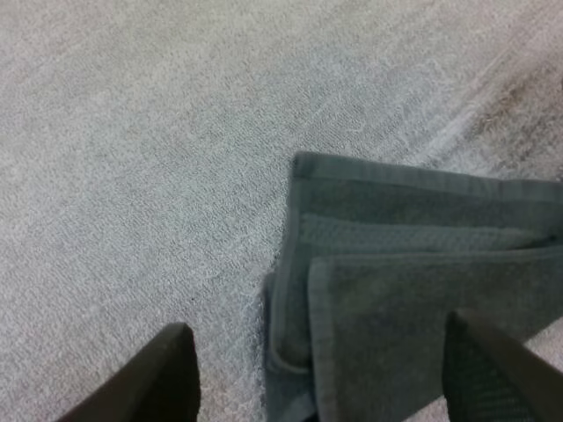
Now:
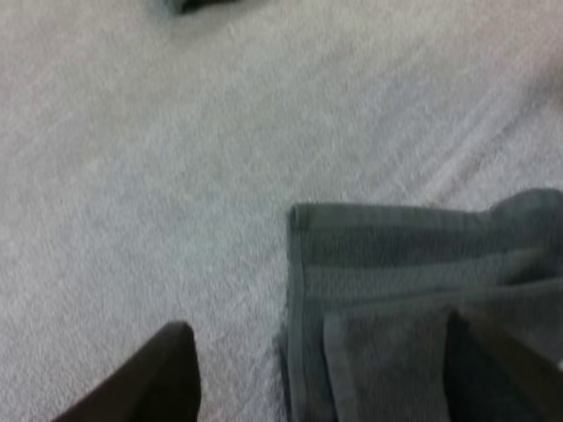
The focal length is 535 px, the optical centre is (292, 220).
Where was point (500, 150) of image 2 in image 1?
[505, 113]
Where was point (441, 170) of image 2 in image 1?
[445, 128]
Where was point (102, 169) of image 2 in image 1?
[108, 102]
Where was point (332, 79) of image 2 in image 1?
[344, 29]
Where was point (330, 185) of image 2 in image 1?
[334, 135]
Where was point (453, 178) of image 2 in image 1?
[457, 137]
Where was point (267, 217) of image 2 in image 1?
[270, 162]
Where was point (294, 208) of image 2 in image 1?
[297, 156]
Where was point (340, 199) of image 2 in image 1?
[343, 149]
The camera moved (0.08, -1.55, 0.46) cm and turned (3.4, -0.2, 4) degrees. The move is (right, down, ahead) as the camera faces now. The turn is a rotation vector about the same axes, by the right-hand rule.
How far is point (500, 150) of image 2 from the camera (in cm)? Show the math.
Match in image 1: (505, 113)
Lens distortion: small
With the camera's turn undone = (505, 113) rotated by (-3.4, 0.2, -4) degrees = (498, 131)
Shift in y = 131 - 150 = -19 px
Pixels from centre = 131 - 220 = -89 px
Depth = (focal length * move down - pixels from centre * move ahead) / shift = (535 * (-1.55) - (-89) * 0.46) / (-19) = (-829.25 - (-40.94)) / (-19) = -788.31 / (-19) = 41.5 cm
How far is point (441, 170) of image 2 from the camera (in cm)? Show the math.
Match in image 1: (445, 128)
Lens distortion: small
With the camera's turn undone = (445, 128) rotated by (-3.4, 0.2, -4) degrees = (440, 150)
Shift in y = 150 - 170 = -20 px
Pixels from centre = 150 - 220 = -70 px
Depth = (focal length * move down - pixels from centre * move ahead) / shift = (535 * (-1.55) - (-70) * 0.46) / (-20) = (-829.25 - (-32.2)) / (-20) = -797.05 / (-20) = 39.9 cm
